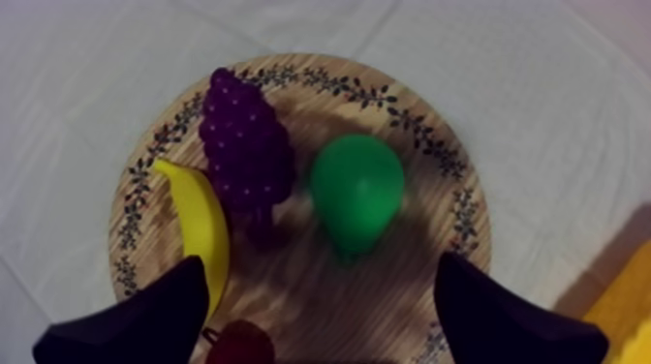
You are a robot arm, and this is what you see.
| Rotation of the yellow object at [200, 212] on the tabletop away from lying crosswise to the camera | 66° |
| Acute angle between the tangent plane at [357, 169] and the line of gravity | 82° |
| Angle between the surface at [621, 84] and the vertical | 90° |
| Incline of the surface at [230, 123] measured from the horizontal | 9° |
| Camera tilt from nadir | 9° |
